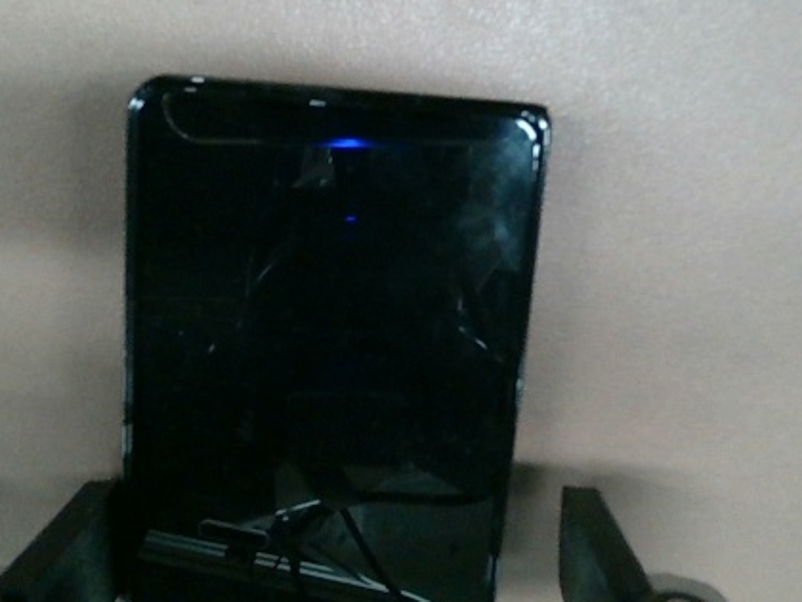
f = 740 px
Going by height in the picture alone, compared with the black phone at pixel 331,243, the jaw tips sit lower.
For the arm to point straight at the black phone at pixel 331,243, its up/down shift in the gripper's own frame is 0.062 m up.
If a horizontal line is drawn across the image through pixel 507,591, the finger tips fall above it.
